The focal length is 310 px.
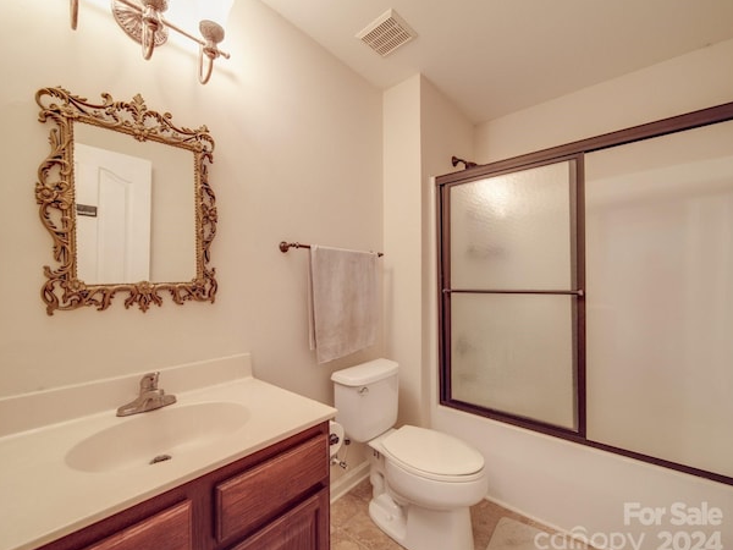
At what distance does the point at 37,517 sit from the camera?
508 mm

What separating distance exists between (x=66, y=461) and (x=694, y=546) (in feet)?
7.31

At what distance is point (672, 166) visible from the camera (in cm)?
188

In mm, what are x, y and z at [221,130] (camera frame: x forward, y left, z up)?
(1264, 584, 580)

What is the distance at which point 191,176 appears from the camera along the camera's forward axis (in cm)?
116

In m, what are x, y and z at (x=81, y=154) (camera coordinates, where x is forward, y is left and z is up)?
(0.92, 0.84, 0.35)

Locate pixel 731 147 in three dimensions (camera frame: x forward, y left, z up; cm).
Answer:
(172, -192, 67)

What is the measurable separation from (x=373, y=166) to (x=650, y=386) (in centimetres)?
207

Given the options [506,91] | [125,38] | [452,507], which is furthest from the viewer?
[506,91]

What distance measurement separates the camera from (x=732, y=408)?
5.36 feet

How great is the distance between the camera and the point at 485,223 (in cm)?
183

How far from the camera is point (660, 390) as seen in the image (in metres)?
1.81

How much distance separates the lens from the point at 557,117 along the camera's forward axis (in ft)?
7.29

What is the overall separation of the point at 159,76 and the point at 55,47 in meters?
0.27

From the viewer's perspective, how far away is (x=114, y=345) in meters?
0.97

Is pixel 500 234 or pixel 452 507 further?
pixel 500 234

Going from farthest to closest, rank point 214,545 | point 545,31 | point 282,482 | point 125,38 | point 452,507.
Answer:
point 545,31 → point 452,507 → point 125,38 → point 282,482 → point 214,545

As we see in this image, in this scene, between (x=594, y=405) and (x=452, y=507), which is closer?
(x=452, y=507)

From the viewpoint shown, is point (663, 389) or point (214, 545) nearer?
point (214, 545)

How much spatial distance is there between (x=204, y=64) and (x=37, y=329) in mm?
1085

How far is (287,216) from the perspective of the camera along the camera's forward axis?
149 cm

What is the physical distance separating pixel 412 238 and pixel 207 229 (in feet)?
3.80

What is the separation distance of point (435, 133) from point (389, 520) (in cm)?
219
